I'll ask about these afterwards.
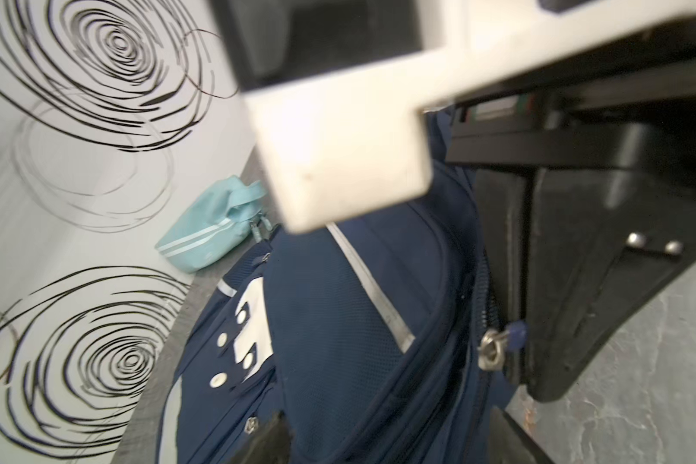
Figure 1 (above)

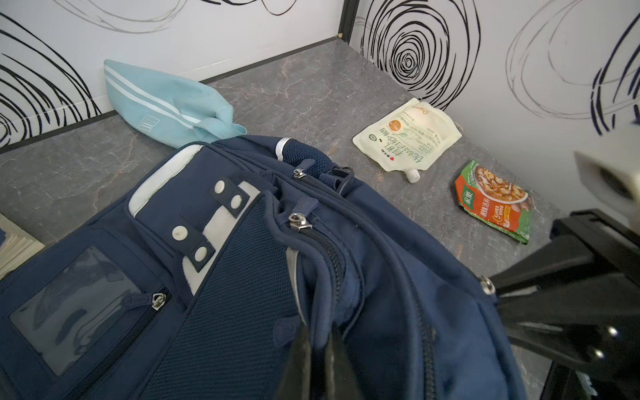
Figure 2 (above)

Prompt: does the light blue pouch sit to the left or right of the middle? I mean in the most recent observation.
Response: Left.

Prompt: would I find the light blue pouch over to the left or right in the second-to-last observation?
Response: Left.

